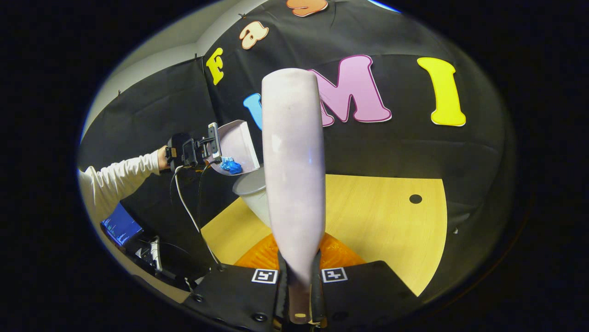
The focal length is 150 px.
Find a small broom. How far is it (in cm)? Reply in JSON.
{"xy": [295, 175], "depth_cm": 8.5}
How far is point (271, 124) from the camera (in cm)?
8.5
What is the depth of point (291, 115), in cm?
8.1
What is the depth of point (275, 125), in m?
0.084
